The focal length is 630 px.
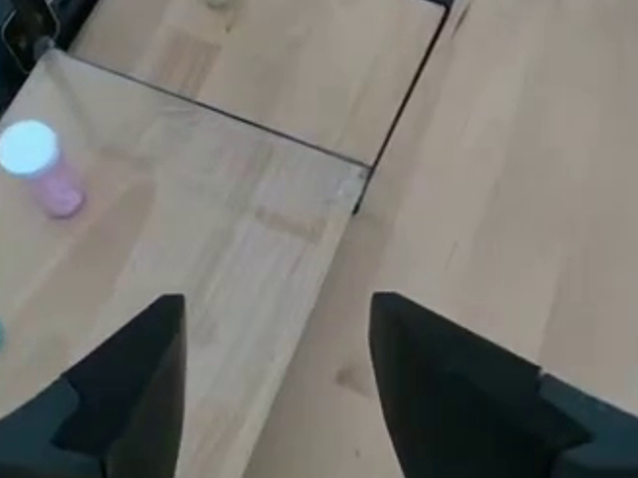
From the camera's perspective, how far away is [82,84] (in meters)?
0.337

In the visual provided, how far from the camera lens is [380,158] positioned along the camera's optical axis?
1.274 feet

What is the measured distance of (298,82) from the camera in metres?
0.401

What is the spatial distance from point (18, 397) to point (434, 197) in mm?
251

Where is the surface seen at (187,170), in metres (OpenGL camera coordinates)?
(-0.070, 0.036, -0.326)

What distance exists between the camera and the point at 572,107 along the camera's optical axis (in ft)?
1.353

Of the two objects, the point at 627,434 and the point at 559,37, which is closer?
the point at 627,434

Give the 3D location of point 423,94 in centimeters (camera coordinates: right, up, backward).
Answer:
(6.3, 9.1, -40.7)

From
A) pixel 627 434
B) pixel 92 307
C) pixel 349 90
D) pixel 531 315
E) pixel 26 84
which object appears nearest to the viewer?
pixel 627 434

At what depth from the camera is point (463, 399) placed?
7.9 cm

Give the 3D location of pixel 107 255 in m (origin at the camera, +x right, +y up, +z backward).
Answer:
(-0.106, -0.008, -0.307)

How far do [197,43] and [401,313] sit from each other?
34.8cm

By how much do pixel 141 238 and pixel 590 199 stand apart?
10.19 inches

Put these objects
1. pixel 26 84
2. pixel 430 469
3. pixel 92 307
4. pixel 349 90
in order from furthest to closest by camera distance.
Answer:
1. pixel 349 90
2. pixel 26 84
3. pixel 92 307
4. pixel 430 469

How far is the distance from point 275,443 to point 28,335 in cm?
13.6

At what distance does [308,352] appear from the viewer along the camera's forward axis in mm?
347

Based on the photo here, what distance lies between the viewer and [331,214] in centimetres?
32.6

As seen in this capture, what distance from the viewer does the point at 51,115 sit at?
0.329m

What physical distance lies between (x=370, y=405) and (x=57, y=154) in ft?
0.663

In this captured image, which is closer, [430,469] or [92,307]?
[430,469]

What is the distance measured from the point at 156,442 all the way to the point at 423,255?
0.305 meters

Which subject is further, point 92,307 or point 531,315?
point 531,315

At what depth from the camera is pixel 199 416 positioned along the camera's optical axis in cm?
28.6
